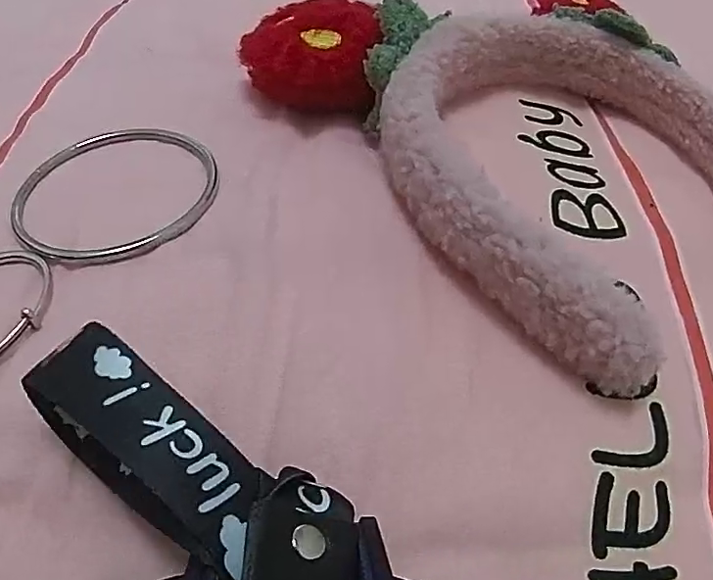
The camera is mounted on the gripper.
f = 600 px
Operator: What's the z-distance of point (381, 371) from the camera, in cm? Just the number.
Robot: 14.6
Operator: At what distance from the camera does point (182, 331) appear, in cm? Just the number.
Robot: 15.3
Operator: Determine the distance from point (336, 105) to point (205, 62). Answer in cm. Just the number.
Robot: 8.5
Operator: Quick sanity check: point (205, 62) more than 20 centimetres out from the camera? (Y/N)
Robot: Y
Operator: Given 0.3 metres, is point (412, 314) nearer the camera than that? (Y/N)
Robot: Y
